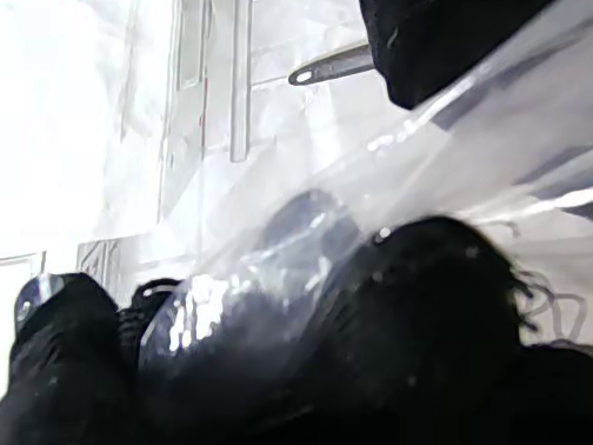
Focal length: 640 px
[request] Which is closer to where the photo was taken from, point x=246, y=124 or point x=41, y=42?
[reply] Point x=246, y=124.
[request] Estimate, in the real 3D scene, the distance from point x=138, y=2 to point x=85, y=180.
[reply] 9.0 inches.
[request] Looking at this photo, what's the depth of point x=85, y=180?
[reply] 27.6 inches.
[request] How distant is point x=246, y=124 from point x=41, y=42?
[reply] 12.8 inches.
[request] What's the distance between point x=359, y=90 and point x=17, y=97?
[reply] 17.1 inches.
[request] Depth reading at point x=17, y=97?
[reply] 30.7 inches.
